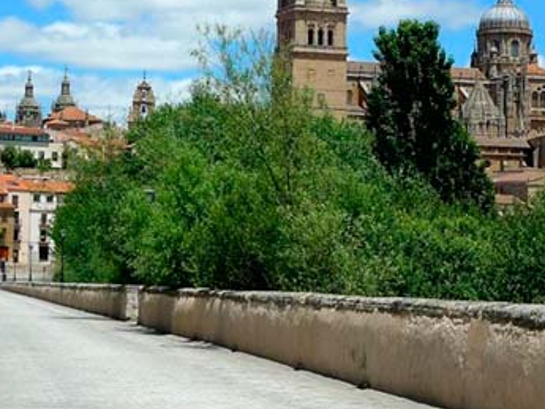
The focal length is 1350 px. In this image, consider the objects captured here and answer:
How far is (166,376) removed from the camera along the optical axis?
18.9 meters

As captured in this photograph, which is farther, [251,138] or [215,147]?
[215,147]

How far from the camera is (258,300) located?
23.1m

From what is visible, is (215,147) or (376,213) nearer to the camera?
(376,213)

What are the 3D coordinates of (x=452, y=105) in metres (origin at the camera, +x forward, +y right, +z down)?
(68.95, 9.19, -5.08)

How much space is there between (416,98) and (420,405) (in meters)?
54.9

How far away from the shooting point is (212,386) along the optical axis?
56.5 feet

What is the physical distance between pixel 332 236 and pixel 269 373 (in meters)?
6.77

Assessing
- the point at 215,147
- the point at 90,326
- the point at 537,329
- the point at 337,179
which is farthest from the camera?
the point at 215,147

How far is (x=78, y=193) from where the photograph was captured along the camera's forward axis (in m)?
71.5

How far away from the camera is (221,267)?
30867 millimetres

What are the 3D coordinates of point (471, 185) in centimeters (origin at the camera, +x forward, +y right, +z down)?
(6766, 995, -95)

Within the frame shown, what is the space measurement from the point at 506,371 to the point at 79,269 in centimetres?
6663

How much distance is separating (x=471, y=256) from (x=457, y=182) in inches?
1675

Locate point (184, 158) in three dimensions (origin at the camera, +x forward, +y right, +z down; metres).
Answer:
(37.49, -2.46, -1.27)

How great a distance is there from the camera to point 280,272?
27.6 meters

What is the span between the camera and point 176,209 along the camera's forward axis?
121 ft

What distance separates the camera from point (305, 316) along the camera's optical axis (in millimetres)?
19650

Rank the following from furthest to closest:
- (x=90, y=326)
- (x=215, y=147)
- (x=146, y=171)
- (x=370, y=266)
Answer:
1. (x=146, y=171)
2. (x=215, y=147)
3. (x=90, y=326)
4. (x=370, y=266)

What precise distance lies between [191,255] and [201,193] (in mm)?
2400

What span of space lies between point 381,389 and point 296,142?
14.0 meters

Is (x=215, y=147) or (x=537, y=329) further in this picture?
(x=215, y=147)

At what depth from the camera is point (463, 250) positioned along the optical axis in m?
25.5
